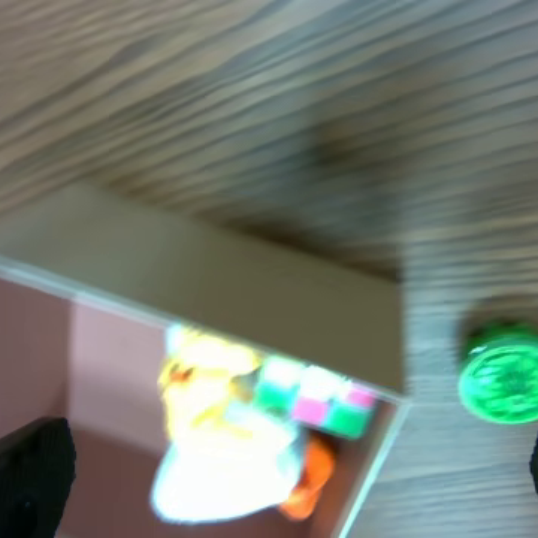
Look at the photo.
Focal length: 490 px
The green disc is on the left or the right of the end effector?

right

